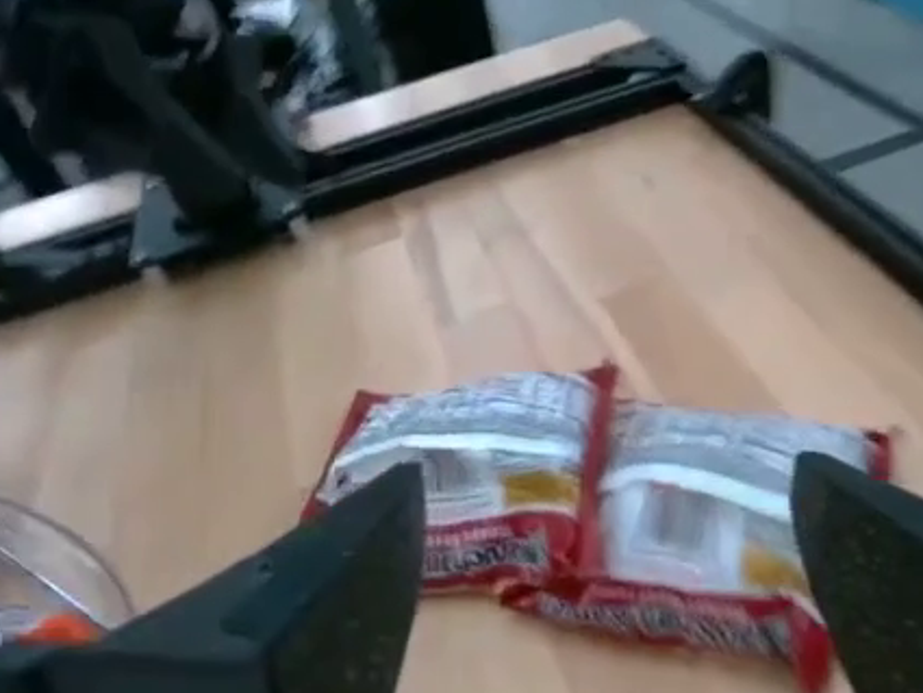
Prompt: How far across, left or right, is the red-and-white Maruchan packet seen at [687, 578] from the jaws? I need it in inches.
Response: Best guess: 1.7 inches right.

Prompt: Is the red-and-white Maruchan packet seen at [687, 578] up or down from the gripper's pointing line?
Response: Move down.

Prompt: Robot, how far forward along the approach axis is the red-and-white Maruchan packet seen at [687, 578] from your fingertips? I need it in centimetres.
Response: It's 12.0 centimetres.

